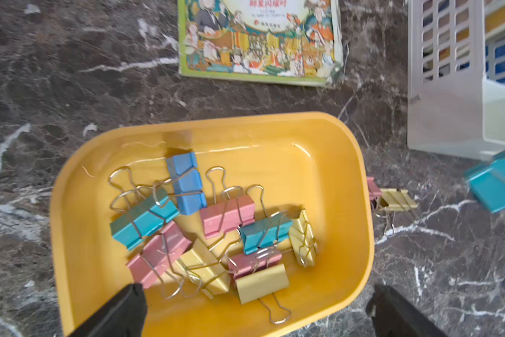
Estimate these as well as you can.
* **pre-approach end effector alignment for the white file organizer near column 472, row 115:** right by 24 cm and up by 1 cm
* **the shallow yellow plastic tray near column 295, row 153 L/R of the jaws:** right
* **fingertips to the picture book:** right by 0 cm, up by 9 cm and forward by 23 cm
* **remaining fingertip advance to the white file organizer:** 20 cm
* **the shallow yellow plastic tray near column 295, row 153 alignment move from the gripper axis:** right by 4 cm and down by 3 cm
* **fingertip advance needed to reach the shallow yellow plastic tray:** 19 cm
